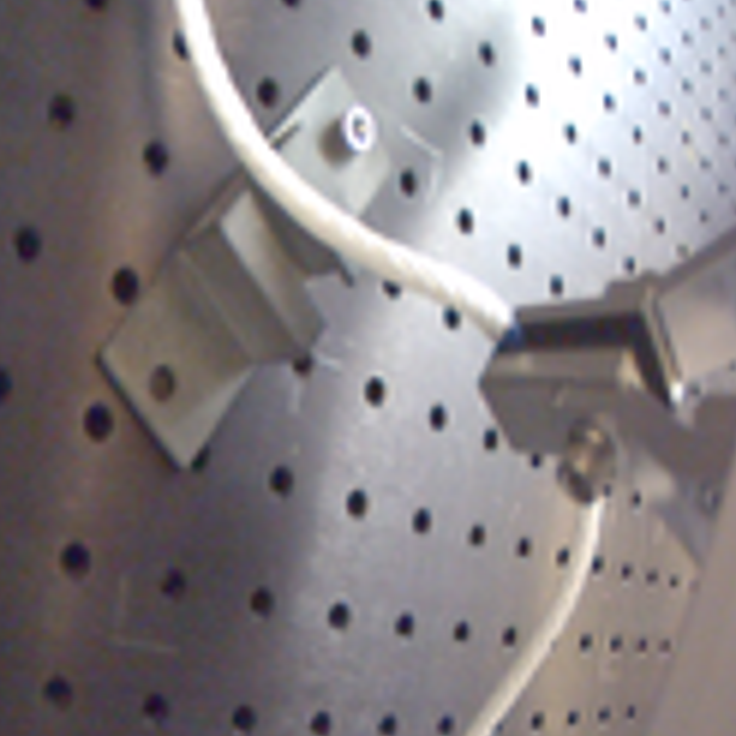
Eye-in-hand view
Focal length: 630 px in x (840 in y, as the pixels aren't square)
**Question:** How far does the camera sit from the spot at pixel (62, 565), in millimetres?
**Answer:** 133

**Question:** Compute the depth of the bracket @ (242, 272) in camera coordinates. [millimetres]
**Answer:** 129

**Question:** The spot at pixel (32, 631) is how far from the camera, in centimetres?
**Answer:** 12.5

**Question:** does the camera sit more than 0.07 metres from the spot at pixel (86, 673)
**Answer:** yes

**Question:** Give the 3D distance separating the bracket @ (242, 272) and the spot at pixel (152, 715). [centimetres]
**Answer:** 8.8

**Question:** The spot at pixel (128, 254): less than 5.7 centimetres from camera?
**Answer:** no

